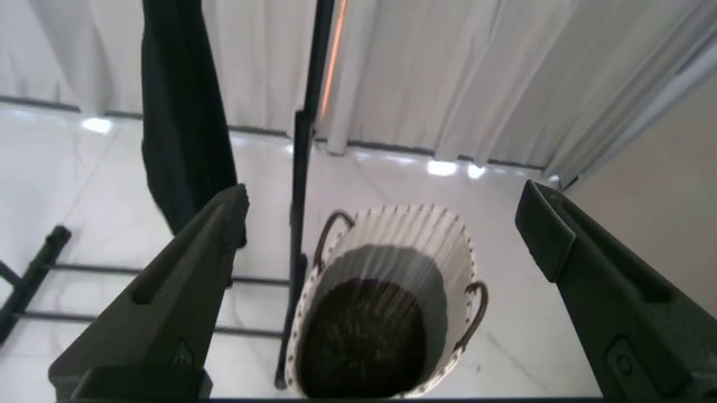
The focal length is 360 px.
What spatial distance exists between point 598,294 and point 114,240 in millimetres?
1301

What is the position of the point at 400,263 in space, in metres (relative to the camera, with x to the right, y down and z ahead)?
(0.123, 0.172, 1.008)

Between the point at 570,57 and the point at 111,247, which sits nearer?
the point at 111,247

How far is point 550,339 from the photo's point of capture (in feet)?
3.974

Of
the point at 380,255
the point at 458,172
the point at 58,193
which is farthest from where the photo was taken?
the point at 458,172

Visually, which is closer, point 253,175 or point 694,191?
point 694,191

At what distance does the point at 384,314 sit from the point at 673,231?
886 millimetres

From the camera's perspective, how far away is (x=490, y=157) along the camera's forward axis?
1698 mm

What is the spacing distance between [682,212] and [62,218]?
1.881 metres

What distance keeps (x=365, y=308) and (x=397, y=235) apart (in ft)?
0.981

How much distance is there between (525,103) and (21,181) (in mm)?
1875

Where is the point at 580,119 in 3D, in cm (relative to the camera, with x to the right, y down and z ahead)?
(100.2, -36.7, 160.0)

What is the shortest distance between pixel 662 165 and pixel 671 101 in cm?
22.8

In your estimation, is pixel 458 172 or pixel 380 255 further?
pixel 458 172

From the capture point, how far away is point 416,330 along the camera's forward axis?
39.95 inches

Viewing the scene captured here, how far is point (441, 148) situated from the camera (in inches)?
63.71

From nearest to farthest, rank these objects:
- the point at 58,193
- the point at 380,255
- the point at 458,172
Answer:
1. the point at 380,255
2. the point at 58,193
3. the point at 458,172

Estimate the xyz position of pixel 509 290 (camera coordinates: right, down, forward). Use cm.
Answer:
(55.6, 32.4, 131.1)

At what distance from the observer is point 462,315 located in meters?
0.735

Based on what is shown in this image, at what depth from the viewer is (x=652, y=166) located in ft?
3.740

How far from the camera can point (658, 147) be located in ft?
3.723

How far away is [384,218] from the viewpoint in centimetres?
86.2

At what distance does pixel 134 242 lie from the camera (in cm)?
112.8
